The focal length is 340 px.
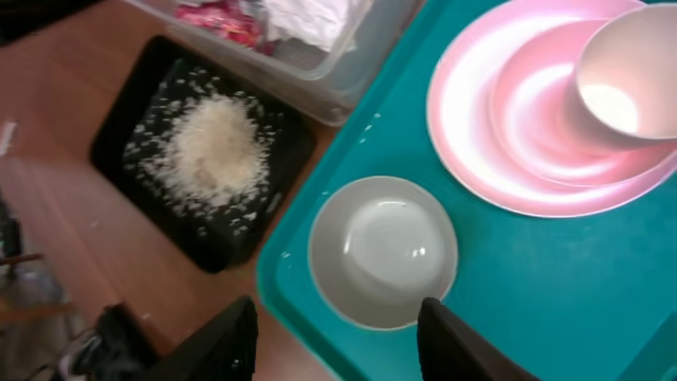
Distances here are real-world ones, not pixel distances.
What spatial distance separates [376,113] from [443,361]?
0.288m

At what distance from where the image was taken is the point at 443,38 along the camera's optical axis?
327mm

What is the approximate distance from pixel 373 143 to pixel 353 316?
16.1 centimetres

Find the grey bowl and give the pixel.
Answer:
(383,252)

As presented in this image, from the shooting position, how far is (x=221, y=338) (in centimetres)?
6.9

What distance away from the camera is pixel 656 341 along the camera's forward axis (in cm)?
23.6

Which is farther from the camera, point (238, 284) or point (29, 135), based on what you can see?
point (29, 135)

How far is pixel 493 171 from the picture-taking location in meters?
0.289

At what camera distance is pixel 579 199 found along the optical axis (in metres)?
0.255

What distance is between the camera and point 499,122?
291 mm

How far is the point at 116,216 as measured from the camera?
45.7cm

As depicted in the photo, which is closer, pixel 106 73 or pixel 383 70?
pixel 383 70

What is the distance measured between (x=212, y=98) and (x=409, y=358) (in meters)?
0.357

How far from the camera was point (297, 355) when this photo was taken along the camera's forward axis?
0.333m

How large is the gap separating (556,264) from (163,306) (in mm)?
410

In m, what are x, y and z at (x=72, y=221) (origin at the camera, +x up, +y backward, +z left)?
(-0.047, -0.490, 0.380)

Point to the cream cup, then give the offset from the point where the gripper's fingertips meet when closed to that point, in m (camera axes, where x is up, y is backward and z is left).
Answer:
[625,69], offset (0.125, -0.162, -0.220)

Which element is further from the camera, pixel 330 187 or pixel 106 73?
pixel 106 73

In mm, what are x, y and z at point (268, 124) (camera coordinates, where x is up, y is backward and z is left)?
(72, -385, 76)
